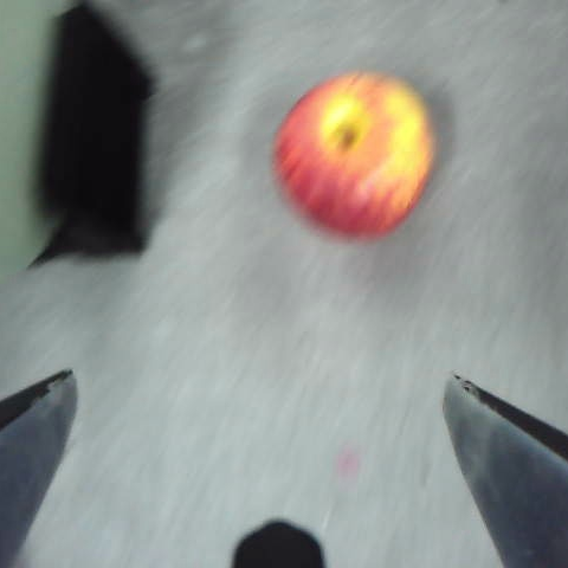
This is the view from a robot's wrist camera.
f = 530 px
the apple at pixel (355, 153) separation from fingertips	14.6 centimetres
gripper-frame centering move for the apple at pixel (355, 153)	right by 3.6 centimetres, up by 4.0 centimetres
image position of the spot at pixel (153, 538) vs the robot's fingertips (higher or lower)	lower
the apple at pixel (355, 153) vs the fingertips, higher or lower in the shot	higher
